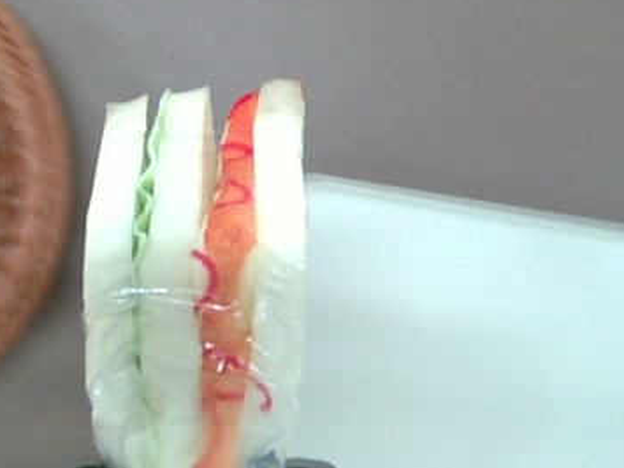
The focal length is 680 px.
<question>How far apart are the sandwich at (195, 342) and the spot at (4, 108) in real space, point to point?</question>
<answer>12.7 in</answer>
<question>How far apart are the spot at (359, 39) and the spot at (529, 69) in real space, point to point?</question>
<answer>4.6 in</answer>
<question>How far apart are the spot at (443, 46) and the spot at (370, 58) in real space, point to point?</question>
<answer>2.0 in</answer>
